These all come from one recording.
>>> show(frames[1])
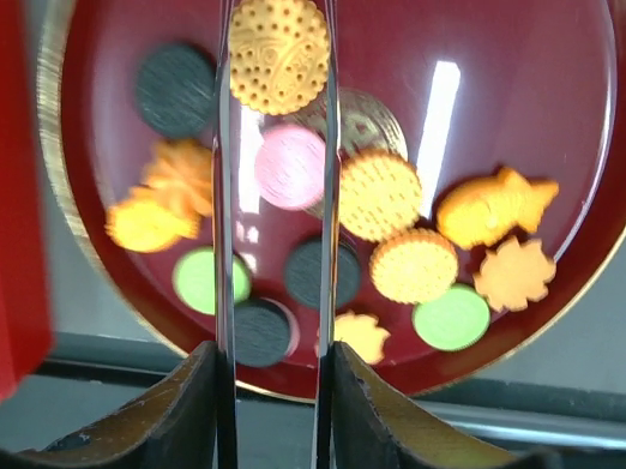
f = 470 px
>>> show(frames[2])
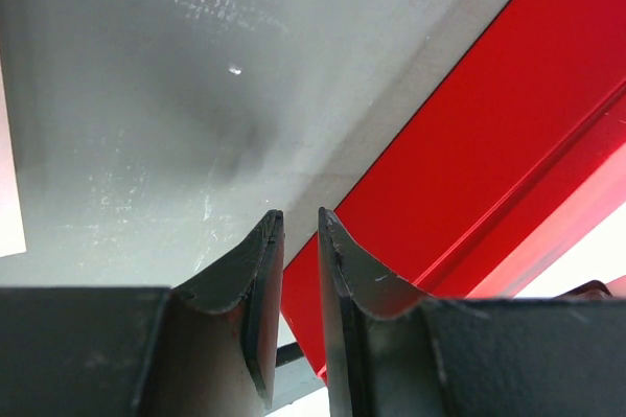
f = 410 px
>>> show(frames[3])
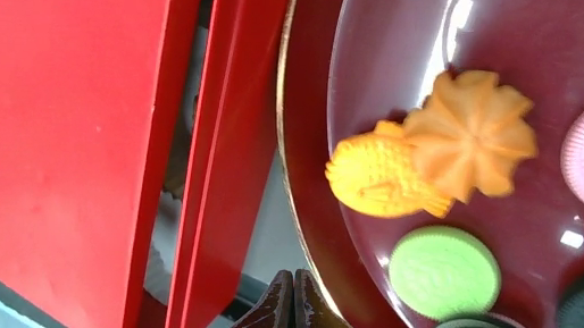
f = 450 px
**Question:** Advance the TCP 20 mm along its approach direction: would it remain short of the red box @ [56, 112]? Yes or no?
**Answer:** yes

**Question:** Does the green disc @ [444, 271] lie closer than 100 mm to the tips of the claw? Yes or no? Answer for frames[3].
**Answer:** yes

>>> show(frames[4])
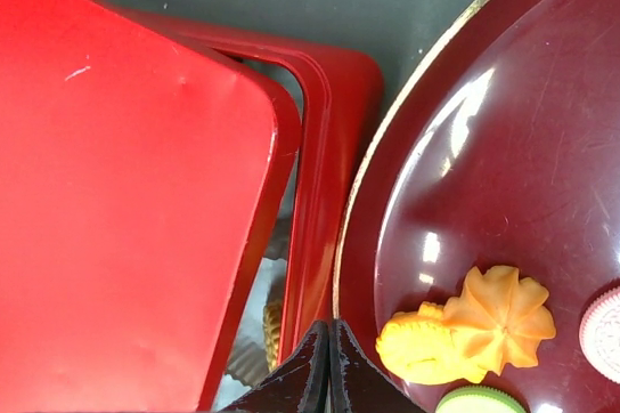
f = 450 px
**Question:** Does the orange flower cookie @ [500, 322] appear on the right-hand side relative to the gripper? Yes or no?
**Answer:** yes

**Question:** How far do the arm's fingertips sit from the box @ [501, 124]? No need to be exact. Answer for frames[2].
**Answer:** 90 mm

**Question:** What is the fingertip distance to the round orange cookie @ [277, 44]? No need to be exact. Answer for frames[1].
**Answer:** 122 mm

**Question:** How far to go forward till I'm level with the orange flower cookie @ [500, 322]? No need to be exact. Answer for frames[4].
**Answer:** 14 mm

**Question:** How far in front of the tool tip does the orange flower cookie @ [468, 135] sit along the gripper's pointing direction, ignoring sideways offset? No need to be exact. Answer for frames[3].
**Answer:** 32 mm

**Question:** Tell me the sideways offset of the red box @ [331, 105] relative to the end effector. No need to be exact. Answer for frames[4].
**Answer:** 1 mm to the right

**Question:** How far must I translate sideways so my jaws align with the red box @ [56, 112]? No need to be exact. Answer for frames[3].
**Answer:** 81 mm to the left

